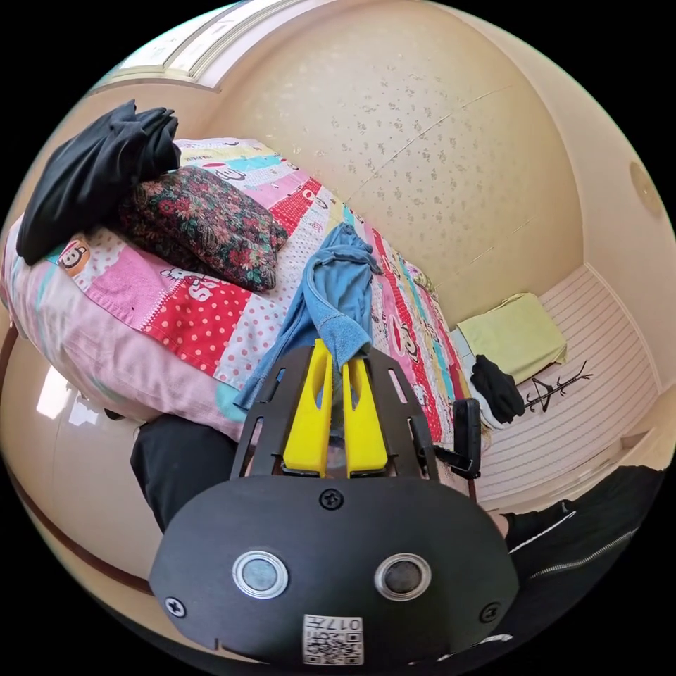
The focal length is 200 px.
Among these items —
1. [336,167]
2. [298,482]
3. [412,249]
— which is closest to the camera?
[298,482]

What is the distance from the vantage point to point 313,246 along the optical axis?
0.522 m

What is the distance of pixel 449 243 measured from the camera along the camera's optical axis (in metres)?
1.458

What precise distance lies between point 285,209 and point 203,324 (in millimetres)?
540

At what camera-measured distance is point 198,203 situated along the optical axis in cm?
20.6

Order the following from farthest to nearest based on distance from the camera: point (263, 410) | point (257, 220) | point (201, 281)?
point (257, 220) → point (201, 281) → point (263, 410)

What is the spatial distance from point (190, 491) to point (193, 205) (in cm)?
36.8

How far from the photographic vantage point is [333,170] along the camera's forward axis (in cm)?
106.4

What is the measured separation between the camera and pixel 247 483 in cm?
4.8

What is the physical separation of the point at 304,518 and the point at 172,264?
35.3 cm

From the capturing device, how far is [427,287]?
60.43 inches

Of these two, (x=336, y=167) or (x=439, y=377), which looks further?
(x=336, y=167)

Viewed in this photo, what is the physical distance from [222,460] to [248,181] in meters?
0.787

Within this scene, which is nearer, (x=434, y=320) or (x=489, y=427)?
(x=489, y=427)

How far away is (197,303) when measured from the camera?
21.9 centimetres

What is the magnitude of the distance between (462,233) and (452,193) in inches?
14.64

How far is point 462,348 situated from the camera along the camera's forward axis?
2.015m

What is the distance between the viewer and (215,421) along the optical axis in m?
0.197

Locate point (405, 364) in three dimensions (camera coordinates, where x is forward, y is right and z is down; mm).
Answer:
(600, 205, 61)

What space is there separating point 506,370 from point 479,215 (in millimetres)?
1481

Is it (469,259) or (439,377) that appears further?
(469,259)

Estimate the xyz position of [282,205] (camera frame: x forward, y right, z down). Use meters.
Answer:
(0.561, -0.193, -0.473)

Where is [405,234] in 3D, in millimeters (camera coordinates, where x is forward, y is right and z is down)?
(1437, 539, -903)
